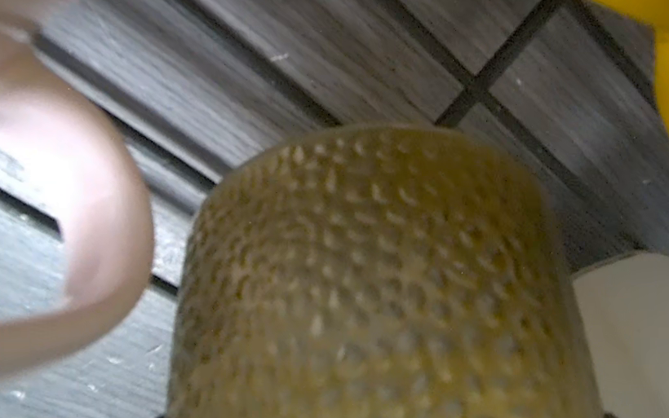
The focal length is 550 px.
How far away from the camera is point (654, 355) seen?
116 millimetres

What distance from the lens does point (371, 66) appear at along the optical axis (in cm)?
12.7

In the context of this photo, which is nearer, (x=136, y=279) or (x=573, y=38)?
(x=136, y=279)

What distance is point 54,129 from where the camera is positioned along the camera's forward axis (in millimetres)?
79

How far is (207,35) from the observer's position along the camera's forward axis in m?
0.121

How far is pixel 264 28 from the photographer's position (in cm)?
12.1

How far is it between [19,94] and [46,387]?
117mm

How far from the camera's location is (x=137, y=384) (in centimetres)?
17.2

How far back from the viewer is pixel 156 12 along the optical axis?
118 mm

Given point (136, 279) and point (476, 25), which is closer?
point (136, 279)

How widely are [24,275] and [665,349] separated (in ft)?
0.499

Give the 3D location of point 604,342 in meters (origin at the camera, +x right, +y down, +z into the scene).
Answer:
(0.061, 0.028, 0.123)

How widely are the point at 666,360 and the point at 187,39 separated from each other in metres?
0.122

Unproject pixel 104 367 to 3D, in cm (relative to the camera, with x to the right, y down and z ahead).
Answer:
(-6.3, 4.0, 16.7)

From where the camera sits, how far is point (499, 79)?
13.2cm

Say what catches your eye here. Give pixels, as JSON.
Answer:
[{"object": "olive glass", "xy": [375, 354]}]

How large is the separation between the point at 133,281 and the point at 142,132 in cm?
5.7
